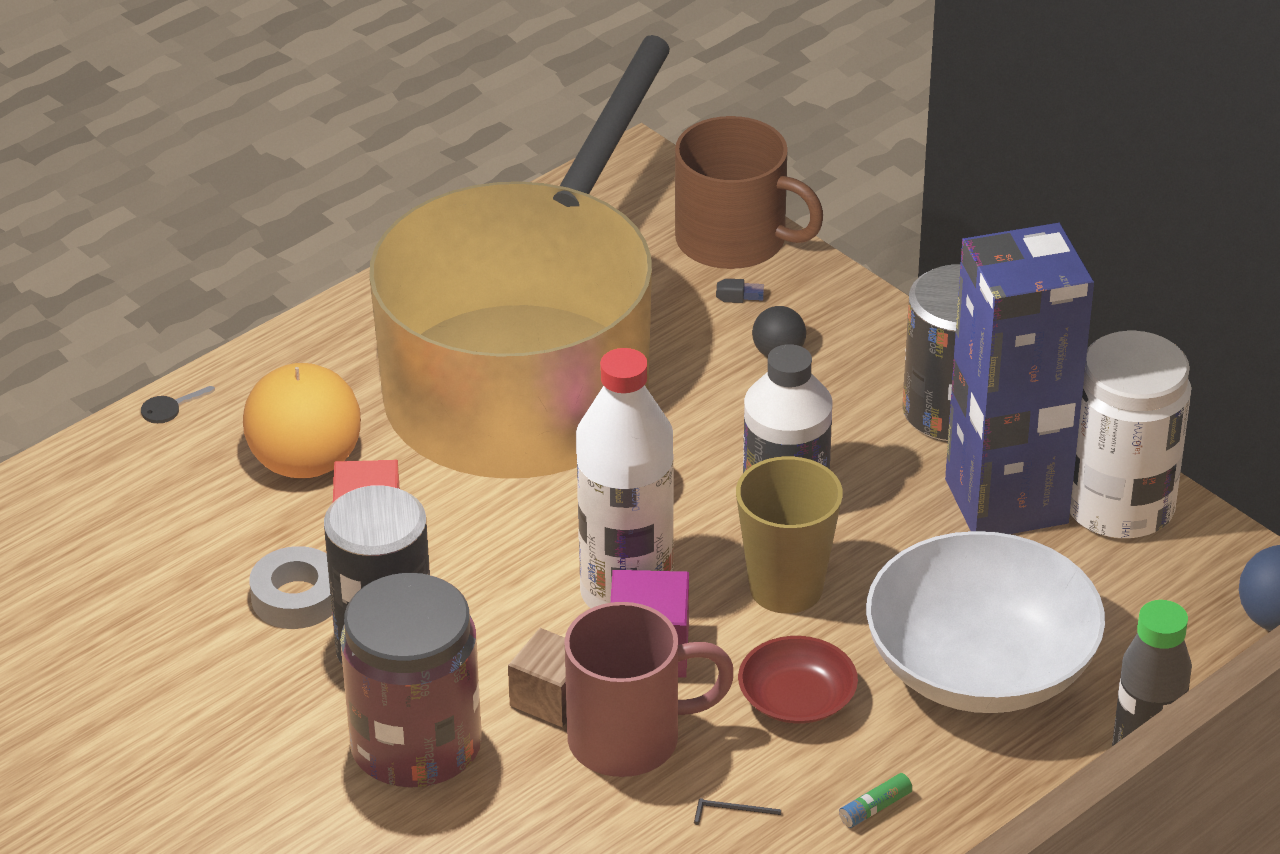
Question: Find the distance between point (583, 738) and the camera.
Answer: 2.13 m

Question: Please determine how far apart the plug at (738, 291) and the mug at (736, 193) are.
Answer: 0.07 m

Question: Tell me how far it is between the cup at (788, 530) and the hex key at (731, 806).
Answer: 0.19 m

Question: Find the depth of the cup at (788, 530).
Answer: 2.19 m

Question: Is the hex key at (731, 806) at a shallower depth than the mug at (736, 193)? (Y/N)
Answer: Y

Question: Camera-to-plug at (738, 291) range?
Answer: 2.50 m

